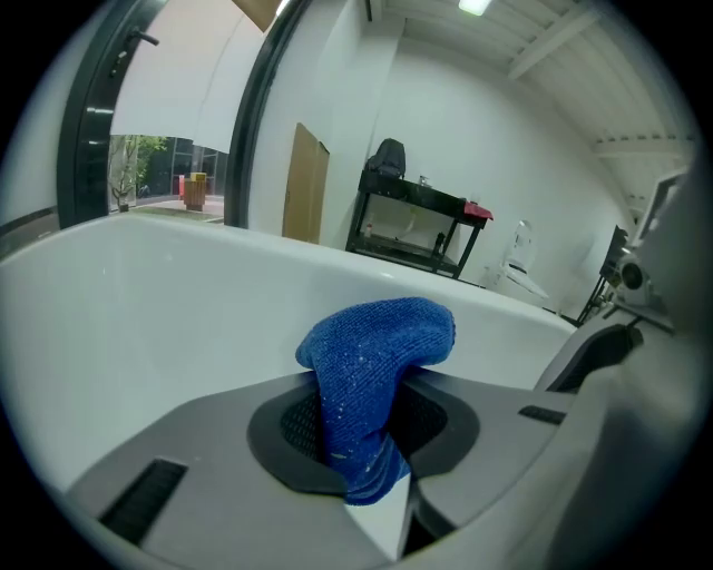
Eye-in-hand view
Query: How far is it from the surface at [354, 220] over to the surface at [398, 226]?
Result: 0.50m
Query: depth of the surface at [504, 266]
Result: 1.31m
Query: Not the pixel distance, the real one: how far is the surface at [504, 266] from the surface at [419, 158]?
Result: 1.28m
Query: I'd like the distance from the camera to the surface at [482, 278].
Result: 1.62m
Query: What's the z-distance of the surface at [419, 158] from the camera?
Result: 1.25m
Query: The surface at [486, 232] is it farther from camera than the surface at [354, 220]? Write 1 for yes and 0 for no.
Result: 1
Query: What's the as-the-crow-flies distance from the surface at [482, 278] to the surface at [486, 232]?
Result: 0.51m
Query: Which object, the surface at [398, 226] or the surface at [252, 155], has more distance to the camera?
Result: the surface at [398, 226]
